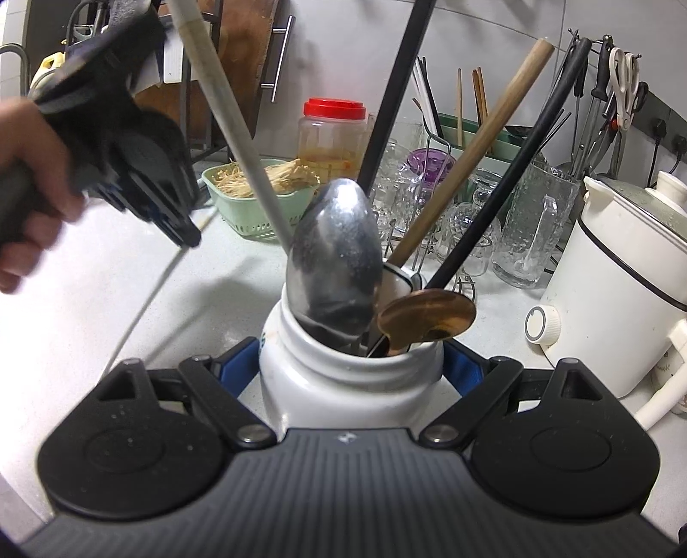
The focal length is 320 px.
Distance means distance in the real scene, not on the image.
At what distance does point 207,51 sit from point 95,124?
11.0 centimetres

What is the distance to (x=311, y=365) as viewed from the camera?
94 millimetres

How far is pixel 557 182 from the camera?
29.3cm

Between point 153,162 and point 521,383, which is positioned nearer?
point 521,383

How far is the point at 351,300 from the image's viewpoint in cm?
8.9

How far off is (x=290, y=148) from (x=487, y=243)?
15.16 inches

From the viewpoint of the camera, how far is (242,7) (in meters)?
0.371

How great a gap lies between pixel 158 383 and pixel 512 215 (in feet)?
1.231

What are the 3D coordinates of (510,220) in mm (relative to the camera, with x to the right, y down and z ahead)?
(194, -56, 340)

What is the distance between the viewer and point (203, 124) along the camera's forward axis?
43.4 cm

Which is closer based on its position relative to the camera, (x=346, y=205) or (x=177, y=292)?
(x=346, y=205)

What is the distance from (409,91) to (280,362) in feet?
1.580

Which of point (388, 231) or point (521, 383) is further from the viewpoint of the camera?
point (388, 231)

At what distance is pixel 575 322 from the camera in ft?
0.770

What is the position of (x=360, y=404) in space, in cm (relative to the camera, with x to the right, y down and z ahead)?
(0.4, 4.3, 9.2)

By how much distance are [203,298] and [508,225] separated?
13.77 inches

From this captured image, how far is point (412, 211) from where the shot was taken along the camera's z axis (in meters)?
0.338

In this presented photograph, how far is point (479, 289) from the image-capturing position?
14.23 inches

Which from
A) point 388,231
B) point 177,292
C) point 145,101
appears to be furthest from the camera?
point 145,101

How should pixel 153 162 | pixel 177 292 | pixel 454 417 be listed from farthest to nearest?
pixel 177 292 > pixel 153 162 > pixel 454 417

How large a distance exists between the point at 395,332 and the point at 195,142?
50.2 centimetres

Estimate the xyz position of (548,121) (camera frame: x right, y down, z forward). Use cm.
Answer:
(5.9, -4.2, 7.2)

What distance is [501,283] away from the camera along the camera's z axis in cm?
37.8
